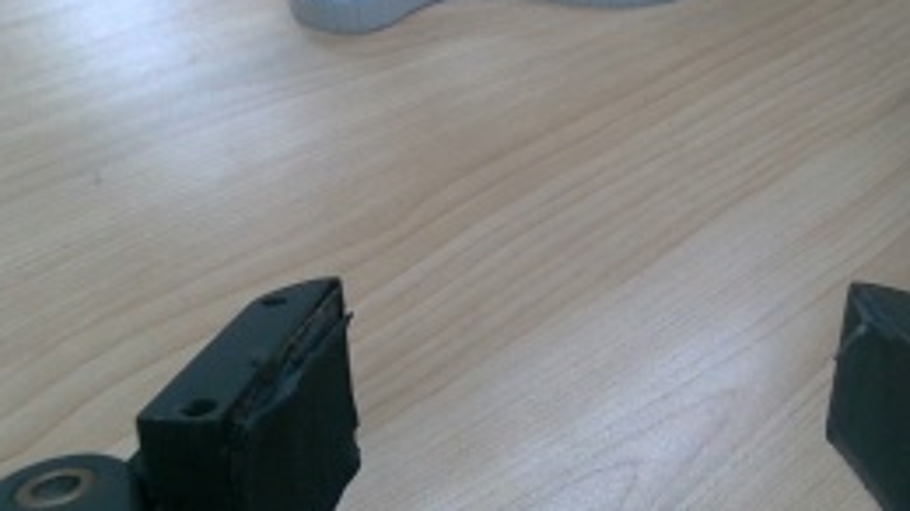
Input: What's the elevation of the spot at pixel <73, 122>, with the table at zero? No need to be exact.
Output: approximately 0 centimetres
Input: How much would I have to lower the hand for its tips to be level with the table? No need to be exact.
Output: approximately 11 centimetres
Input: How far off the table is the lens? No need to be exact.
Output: approximately 19 centimetres
